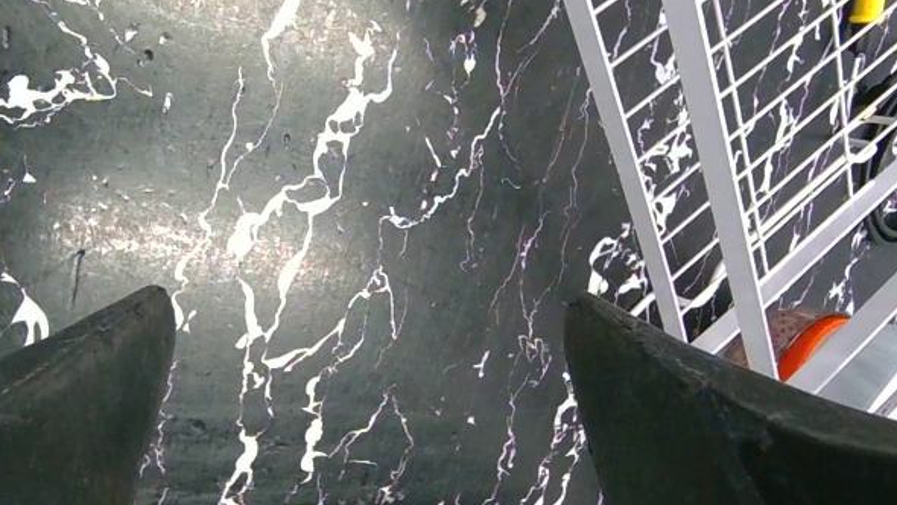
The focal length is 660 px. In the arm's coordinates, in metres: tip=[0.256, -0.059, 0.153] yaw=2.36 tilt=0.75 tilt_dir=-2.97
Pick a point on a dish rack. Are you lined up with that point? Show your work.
Dish rack: pixel (767, 151)
Going straight down, the gripper lands at: (208, 177)
Offset right in the image: about 0.366 m
Offset up in the image: about -0.017 m (as if seen from straight overhead; perspective puts the point's pixel above the landing spot)
Image right, in the arm's axes = (cos(yaw), sin(yaw)) = (cos(2.36), sin(2.36)) = (-0.710, 0.704)
Image up, in the arm's axes = (-sin(yaw), cos(yaw)) = (-0.704, -0.710)
Move = offset right * image right + offset up * image up = 0.366 * (-0.710, 0.704) + (-0.017) * (-0.704, -0.710) = (-0.248, 0.270) m
New position = tip + move = (0.256, -0.059) + (-0.248, 0.270) = (0.008, 0.211) m
Distance to move = sqrt((-0.248)^2 + 0.270^2) = 0.367 m
Lined up (within 0.02 m)? 0.367 >= 0.02, so no
